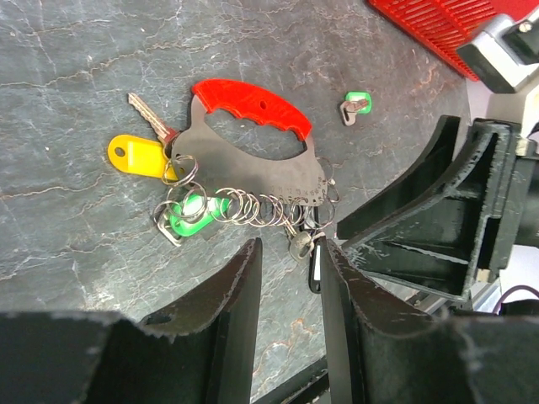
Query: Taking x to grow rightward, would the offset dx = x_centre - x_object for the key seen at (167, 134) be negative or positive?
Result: positive
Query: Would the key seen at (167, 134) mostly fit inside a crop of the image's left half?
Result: yes
